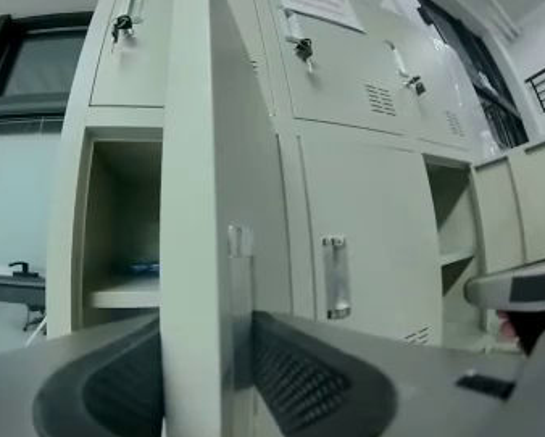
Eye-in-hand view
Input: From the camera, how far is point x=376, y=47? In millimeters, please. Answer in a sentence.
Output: The camera sees point x=376, y=47 at a depth of 490 millimeters.
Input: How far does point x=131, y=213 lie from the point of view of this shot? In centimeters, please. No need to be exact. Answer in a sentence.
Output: The distance between the lens and point x=131, y=213 is 56 centimeters.
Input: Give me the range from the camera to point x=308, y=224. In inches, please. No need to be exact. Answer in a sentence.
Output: In this image, the depth of point x=308, y=224 is roughly 13 inches.
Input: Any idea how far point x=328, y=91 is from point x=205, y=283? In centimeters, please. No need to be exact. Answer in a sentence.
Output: Taking depth into account, point x=328, y=91 and point x=205, y=283 are 41 centimeters apart.
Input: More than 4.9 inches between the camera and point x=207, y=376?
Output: no
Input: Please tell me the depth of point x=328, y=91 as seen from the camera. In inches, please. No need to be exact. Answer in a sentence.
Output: Point x=328, y=91 has a depth from the camera of 15 inches.
